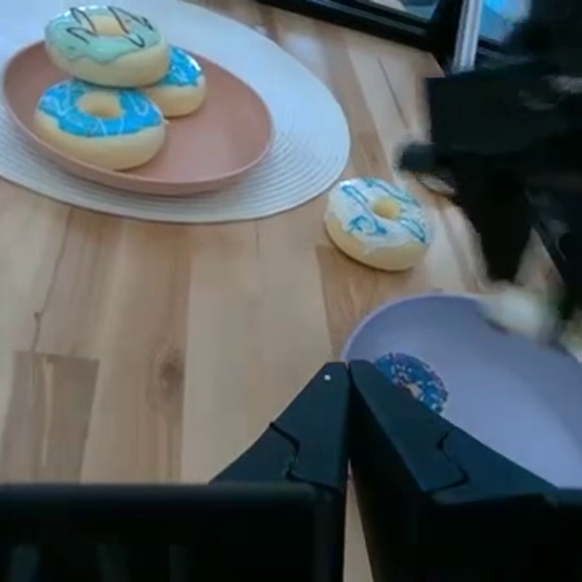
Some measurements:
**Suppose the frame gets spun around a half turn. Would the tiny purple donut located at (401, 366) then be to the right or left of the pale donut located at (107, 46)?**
left

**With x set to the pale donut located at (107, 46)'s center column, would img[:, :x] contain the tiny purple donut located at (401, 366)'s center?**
no

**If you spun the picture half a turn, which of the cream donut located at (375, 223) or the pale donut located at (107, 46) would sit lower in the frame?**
the pale donut

